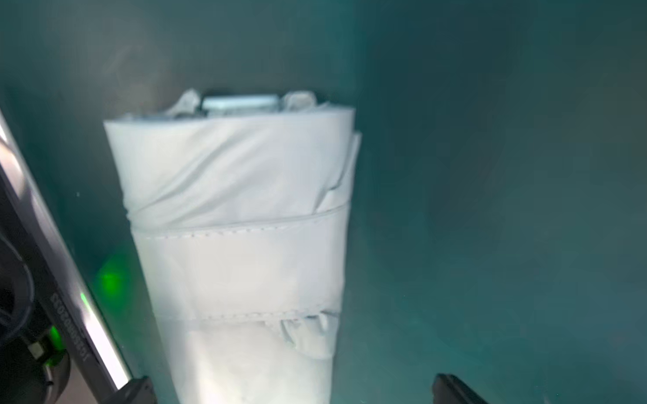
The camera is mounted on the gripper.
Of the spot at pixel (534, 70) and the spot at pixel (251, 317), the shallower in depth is the spot at pixel (251, 317).
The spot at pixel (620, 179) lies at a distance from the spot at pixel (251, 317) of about 6.3 inches.
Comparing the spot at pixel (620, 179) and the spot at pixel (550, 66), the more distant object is the spot at pixel (620, 179).
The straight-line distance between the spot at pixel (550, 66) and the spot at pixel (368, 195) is 3.0 inches.
